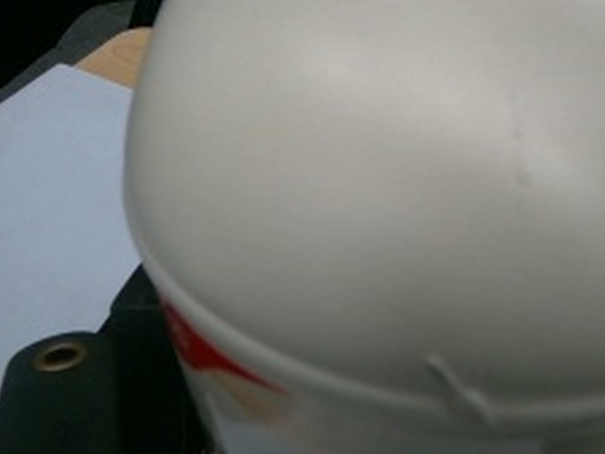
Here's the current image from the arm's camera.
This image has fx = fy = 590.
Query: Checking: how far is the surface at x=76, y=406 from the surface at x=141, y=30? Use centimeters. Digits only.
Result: 45.0
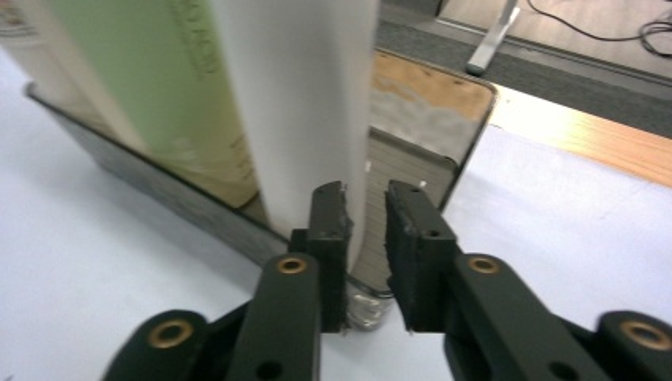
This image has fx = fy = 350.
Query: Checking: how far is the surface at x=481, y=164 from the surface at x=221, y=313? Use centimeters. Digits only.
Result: 21.7
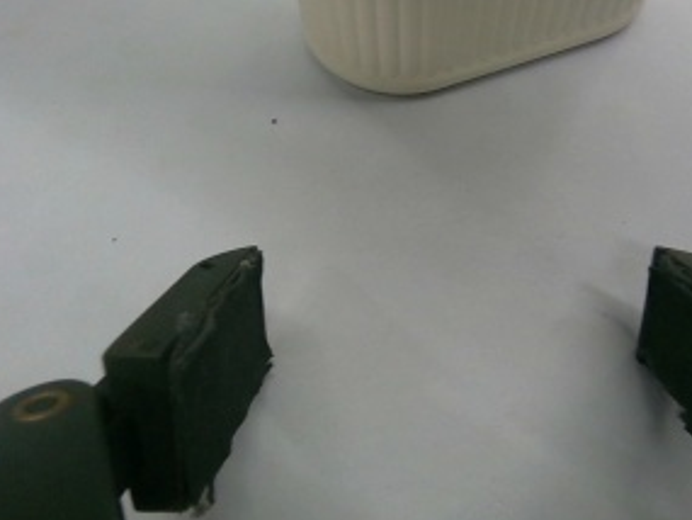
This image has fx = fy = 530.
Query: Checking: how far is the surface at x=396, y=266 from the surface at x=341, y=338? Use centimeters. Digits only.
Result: 2.0
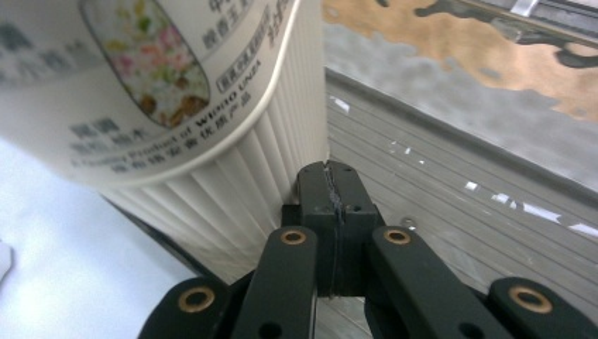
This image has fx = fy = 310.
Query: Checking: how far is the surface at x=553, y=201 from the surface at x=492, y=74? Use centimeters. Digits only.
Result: 7.8
